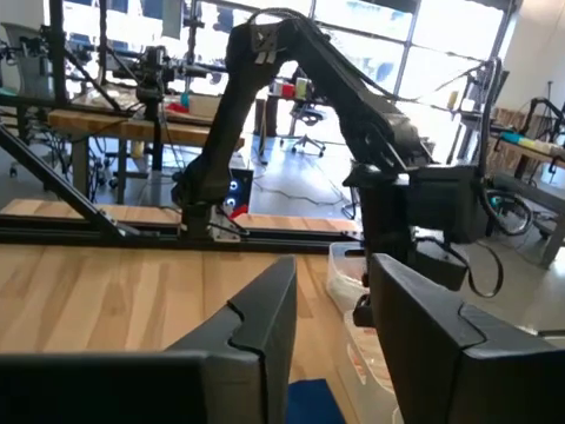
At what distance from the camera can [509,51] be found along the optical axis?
13.637 ft

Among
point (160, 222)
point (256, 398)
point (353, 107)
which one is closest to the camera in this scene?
point (256, 398)

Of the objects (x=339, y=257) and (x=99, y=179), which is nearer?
(x=339, y=257)

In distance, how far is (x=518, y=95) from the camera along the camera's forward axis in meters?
4.090

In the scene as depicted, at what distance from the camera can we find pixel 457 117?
12.845 feet

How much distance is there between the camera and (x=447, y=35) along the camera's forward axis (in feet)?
14.247

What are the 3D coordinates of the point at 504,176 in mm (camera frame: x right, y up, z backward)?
(1995, 322, -3312)

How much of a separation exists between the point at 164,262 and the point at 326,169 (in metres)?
3.887

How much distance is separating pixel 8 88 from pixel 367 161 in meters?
1.866

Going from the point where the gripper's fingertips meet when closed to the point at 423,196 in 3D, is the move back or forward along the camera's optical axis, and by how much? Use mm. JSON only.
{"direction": "forward", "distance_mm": 266}

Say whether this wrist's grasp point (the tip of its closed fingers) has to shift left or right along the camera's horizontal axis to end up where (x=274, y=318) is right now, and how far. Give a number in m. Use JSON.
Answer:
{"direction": "left", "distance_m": 0.018}

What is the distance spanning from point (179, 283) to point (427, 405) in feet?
1.963

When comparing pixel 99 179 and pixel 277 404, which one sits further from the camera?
pixel 99 179

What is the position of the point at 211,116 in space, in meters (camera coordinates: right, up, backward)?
(-0.357, 0.485, -1.959)

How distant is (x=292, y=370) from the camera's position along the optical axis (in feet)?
1.609

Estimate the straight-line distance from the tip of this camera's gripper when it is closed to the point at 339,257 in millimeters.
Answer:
588

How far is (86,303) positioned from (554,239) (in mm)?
3368

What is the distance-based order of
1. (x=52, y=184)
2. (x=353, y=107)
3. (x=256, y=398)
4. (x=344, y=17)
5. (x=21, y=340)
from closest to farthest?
(x=256, y=398), (x=353, y=107), (x=21, y=340), (x=52, y=184), (x=344, y=17)

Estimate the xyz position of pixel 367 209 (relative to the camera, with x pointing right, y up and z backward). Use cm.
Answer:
(9.5, 0.3, -42.0)

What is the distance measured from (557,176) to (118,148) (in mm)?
3439

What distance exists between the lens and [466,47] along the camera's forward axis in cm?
438.8

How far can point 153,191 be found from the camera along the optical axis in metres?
2.702

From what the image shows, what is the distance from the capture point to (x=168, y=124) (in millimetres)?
1641

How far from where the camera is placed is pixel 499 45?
4.203 m

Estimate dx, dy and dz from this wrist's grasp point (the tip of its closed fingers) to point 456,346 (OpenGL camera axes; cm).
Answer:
(1.0, -0.4, 5.0)

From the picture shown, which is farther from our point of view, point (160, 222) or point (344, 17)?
point (344, 17)

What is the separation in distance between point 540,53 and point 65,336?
16.793ft
